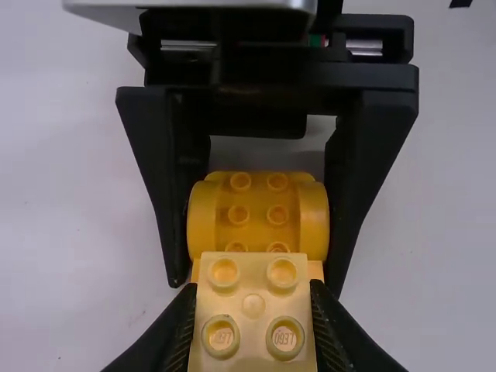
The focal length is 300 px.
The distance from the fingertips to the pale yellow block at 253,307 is 1 cm.
